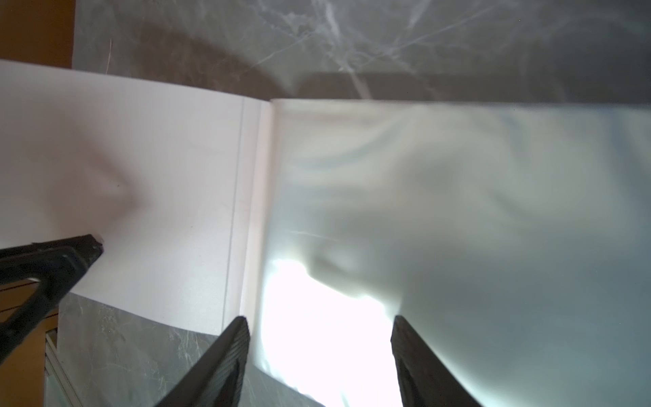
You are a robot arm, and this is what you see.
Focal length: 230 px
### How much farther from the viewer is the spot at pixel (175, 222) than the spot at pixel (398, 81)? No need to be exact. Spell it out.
four centimetres

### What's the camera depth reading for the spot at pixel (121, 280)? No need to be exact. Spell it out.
sixteen centimetres

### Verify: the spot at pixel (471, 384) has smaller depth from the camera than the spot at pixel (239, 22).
yes

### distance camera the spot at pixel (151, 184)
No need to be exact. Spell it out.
fifteen centimetres

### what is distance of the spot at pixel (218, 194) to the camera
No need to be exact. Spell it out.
fifteen centimetres

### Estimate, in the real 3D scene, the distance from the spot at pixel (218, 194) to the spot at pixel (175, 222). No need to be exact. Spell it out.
four centimetres

